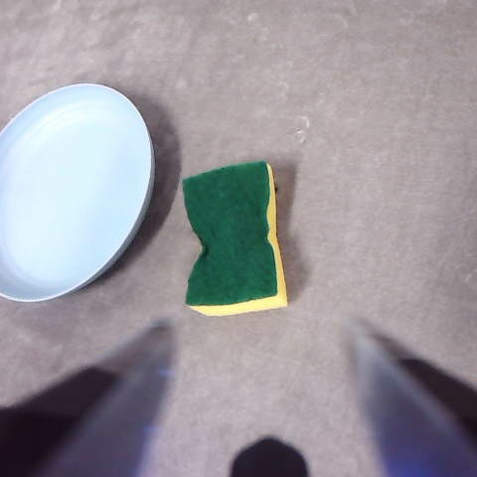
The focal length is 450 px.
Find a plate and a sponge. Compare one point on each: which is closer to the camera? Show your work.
Plate: at (59, 199), depth ≈ 41.2 cm
Sponge: at (236, 277), depth ≈ 29.5 cm
Comparison: 29.5 < 41.2
Answer: sponge
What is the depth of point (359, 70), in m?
0.345
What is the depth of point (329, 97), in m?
0.348
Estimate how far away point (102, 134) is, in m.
0.411
